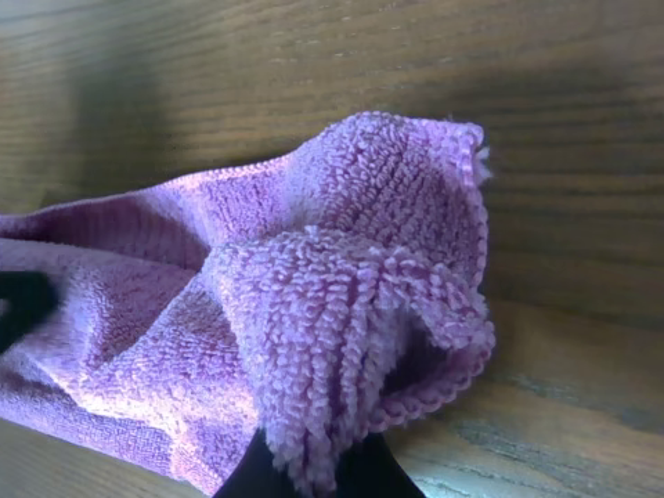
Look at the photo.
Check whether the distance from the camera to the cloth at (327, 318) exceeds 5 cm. Yes
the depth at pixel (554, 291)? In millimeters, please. About 131 mm
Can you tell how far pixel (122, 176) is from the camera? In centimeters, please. About 22.0 cm
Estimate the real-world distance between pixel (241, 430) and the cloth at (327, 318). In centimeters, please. About 9.0 cm
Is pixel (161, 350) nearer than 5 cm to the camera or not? No
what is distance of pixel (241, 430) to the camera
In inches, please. About 5.8 in
